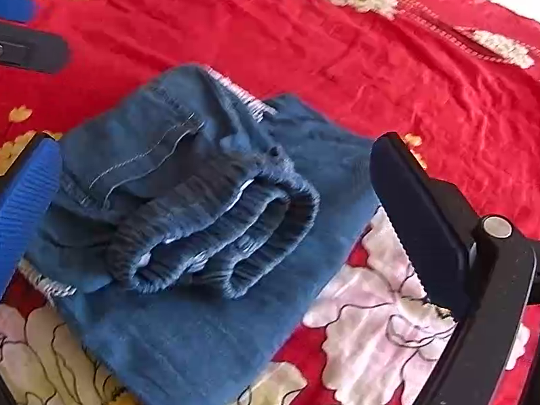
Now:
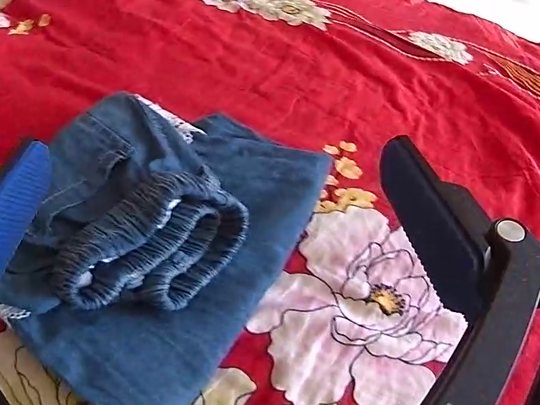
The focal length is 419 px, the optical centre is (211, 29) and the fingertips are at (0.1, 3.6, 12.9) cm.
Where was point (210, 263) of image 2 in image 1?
[275, 250]
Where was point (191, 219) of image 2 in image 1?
[261, 202]
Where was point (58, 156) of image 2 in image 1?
[122, 125]
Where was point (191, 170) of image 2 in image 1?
[262, 150]
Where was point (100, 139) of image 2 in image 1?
[167, 110]
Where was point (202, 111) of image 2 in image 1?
[270, 90]
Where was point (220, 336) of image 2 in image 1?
[276, 327]
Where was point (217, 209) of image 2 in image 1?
[288, 193]
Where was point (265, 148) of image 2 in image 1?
[336, 133]
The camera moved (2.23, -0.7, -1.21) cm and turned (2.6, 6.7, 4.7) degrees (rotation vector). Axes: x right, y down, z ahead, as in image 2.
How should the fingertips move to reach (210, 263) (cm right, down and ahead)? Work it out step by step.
Same point in image 1: (275, 250)
Lens distortion: too large to triangulate
Estimated depth ≈ 22.1 cm
Right of the camera ≈ 0.0 cm
Down from the camera ≈ 13.9 cm
Offset = (right, down, depth) - fingertips = (0.0, 13.9, 22.1) - (0.1, 3.6, 12.9) = (-0.1, 10.3, 9.2) cm
Between the fingers? no
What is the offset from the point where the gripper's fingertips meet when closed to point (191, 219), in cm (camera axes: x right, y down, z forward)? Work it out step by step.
Same point in image 1: (261, 202)
Lens distortion: too large to triangulate
Estimated depth ≈ 21.9 cm
Right of the camera ≈ -1.1 cm
Down from the camera ≈ 10.7 cm
Offset = (right, down, depth) - fingertips = (-1.1, 10.7, 21.9) - (0.1, 3.6, 12.9) = (-1.2, 7.1, 9.0) cm
Between the fingers? no
